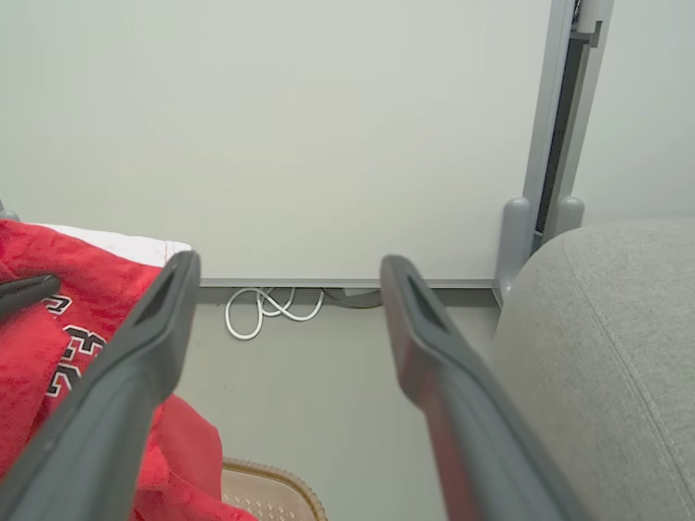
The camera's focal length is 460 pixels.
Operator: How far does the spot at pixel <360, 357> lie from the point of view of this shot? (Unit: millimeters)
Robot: Approx. 809 mm.
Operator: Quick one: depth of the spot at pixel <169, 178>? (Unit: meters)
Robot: Approx. 0.766 m.
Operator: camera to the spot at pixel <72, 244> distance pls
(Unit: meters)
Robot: Approx. 0.194 m.
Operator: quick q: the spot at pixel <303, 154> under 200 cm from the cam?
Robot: Yes.
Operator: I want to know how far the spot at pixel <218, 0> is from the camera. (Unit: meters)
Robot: Approx. 0.610 m.
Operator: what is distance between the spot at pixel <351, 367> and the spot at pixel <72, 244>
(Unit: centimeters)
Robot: Approx. 64.0 cm.
